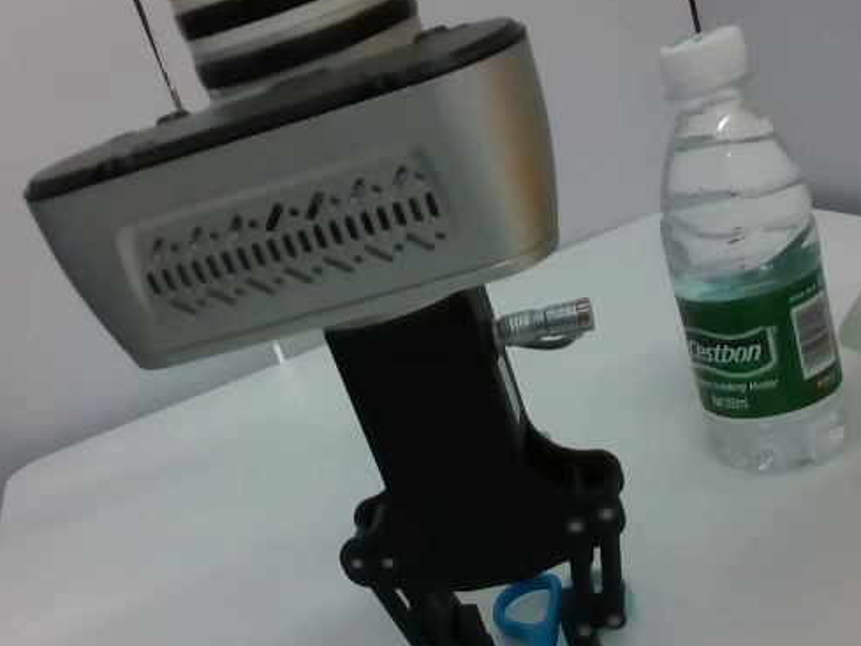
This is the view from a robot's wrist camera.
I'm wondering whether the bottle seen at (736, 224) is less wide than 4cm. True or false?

False.

